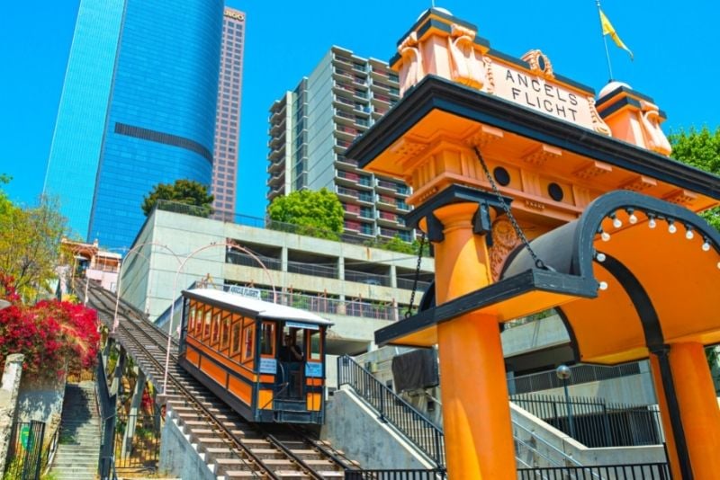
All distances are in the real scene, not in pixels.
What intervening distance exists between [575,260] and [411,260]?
50723 mm

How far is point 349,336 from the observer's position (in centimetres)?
4178

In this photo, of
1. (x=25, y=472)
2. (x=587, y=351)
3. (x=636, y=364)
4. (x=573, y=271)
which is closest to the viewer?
(x=573, y=271)

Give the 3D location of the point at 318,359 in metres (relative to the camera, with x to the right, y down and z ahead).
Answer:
(-1.21, 3.46, 17.27)

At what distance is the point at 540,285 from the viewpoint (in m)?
5.69

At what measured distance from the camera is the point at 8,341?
16.3 metres

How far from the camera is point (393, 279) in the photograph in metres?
55.1

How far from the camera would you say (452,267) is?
718 cm

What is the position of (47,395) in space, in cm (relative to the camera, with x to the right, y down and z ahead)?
(-899, 446, 1711)

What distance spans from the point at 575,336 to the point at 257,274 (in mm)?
38255

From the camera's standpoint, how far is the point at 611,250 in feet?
28.4

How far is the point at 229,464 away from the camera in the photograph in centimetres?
1265

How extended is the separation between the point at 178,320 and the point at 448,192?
104ft

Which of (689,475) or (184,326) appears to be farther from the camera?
(184,326)

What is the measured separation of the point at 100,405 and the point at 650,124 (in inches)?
818

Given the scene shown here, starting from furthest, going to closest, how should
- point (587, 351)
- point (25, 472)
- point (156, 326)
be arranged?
1. point (156, 326)
2. point (25, 472)
3. point (587, 351)

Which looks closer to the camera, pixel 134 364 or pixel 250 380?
pixel 250 380

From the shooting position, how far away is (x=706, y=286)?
838cm

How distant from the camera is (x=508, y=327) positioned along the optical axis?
25422mm

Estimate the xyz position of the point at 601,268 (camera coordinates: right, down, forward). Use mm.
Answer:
(3757, 441, 9258)

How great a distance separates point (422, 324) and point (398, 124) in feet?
8.30

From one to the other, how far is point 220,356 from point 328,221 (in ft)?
159

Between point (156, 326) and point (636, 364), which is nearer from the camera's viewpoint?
point (636, 364)
